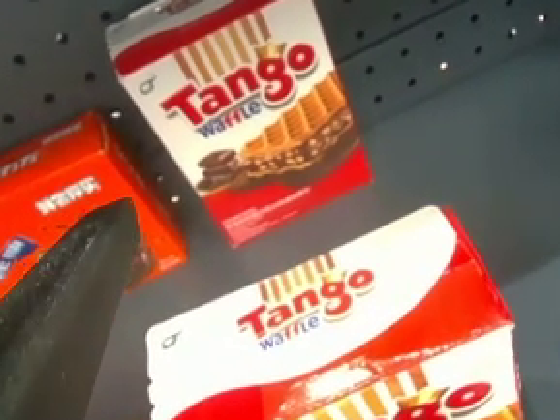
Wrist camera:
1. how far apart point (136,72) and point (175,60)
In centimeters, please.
roughly 1.9 centimeters
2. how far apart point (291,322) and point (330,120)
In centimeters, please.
roughly 20.5 centimeters
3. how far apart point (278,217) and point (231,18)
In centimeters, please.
roughly 12.9 centimeters
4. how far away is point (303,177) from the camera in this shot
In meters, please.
roughly 0.379 meters
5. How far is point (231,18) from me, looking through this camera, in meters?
roughly 0.309 meters
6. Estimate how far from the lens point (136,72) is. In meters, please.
roughly 0.307 meters
